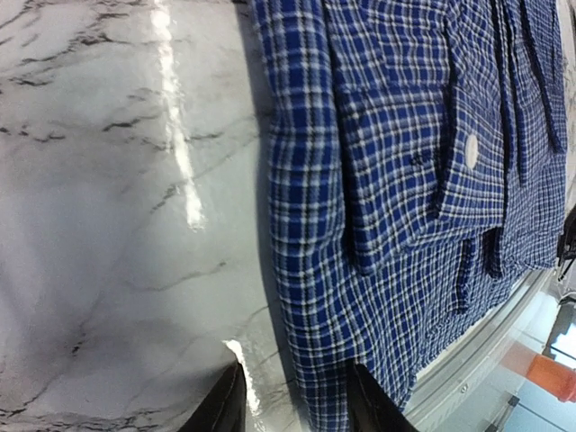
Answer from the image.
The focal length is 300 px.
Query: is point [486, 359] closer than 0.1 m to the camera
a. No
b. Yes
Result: a
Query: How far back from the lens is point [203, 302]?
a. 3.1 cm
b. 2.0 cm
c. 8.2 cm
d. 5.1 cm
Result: c
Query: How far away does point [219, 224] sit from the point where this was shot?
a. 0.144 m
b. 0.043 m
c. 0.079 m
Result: c
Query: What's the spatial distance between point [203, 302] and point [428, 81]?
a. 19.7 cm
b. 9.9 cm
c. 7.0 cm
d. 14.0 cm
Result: b
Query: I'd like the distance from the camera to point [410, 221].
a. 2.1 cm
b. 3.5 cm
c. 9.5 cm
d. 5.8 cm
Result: c
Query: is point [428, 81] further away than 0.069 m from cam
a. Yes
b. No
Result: a
